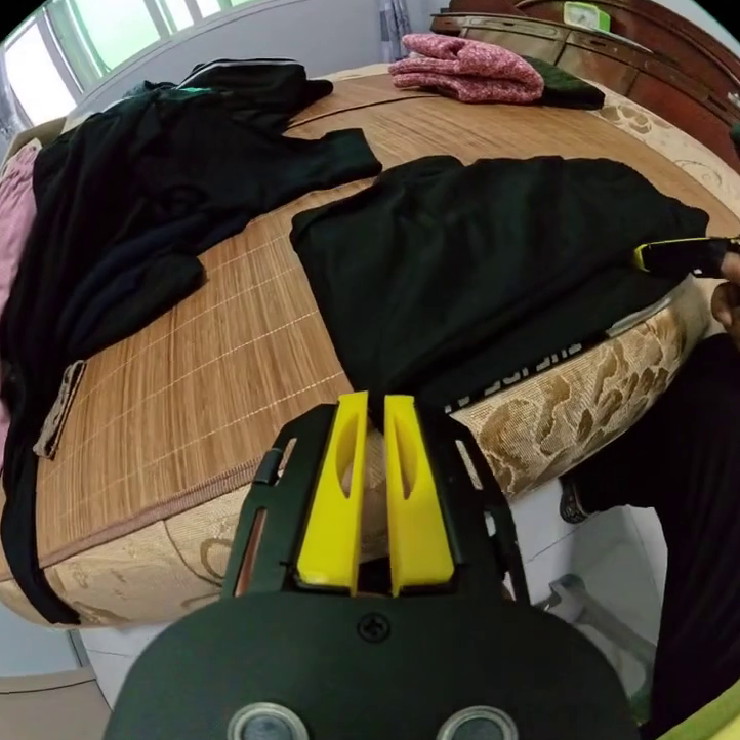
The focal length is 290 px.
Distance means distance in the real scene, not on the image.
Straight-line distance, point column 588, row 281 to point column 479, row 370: 136 millimeters.
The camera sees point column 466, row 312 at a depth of 203 millimeters.
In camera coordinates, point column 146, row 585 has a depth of 166 millimeters.
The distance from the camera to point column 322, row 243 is 260 millimeters.
